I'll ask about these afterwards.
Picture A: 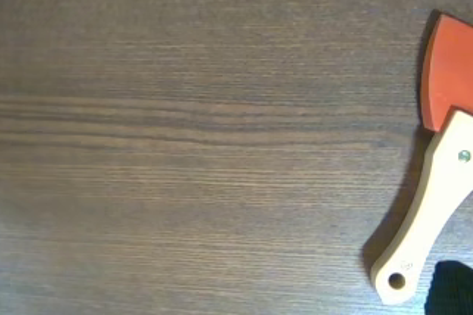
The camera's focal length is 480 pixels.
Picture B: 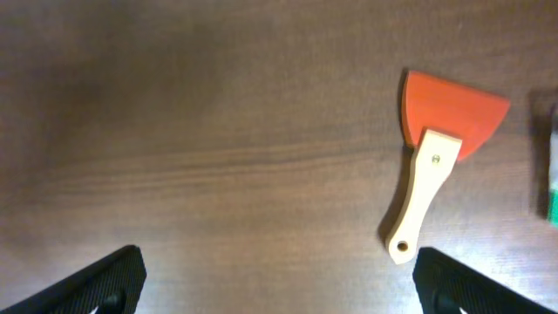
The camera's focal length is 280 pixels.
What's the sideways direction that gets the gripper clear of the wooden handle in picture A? left
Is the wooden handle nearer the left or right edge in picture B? right
